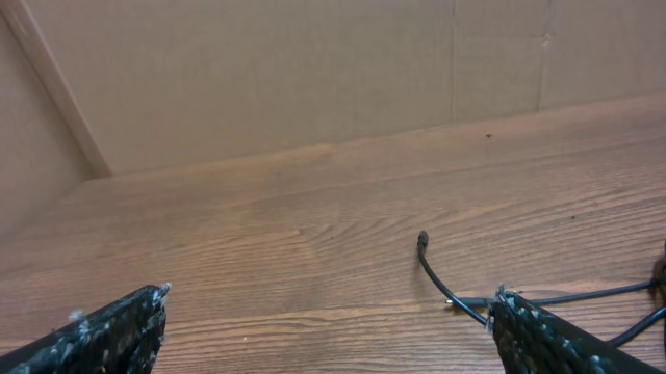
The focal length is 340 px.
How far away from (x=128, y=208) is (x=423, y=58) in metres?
0.532

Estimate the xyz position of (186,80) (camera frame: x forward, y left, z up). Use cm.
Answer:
(57.6, 25.2, 18.4)

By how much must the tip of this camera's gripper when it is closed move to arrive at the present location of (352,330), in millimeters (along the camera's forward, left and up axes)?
(182, -16, -84)

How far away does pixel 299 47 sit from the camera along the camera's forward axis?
0.545 metres

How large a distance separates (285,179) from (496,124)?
1.183 feet

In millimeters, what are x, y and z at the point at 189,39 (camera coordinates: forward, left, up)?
(543, 233, 239)

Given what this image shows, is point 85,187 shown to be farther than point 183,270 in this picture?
Yes

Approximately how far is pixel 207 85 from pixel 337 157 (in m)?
0.257

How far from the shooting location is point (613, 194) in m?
0.362

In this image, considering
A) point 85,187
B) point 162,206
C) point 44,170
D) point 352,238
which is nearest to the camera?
point 352,238

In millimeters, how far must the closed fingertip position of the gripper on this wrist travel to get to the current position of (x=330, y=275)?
245

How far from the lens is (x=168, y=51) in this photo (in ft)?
1.811

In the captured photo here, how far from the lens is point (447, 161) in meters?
0.483

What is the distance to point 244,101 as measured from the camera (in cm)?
59.2

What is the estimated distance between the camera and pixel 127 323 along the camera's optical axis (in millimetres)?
77

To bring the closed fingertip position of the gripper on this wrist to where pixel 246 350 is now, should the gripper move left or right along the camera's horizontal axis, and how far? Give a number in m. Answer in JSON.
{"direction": "left", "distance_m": 0.072}

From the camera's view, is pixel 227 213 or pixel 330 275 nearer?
pixel 330 275

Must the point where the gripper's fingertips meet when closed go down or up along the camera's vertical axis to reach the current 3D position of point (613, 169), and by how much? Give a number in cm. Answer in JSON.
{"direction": "up", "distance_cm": 5.5}

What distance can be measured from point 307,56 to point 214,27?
15.2 centimetres

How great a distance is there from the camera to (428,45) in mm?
539

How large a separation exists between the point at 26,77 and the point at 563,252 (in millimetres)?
822

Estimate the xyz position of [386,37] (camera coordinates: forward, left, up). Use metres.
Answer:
(0.535, -0.083, 0.238)

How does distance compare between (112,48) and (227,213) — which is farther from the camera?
(112,48)

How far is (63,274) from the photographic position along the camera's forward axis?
1.354 feet

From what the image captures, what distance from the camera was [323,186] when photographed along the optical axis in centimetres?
48.8

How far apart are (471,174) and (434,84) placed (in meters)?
0.200

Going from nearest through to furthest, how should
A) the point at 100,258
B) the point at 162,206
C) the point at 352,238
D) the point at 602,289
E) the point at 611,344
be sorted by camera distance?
the point at 611,344 → the point at 602,289 → the point at 352,238 → the point at 100,258 → the point at 162,206
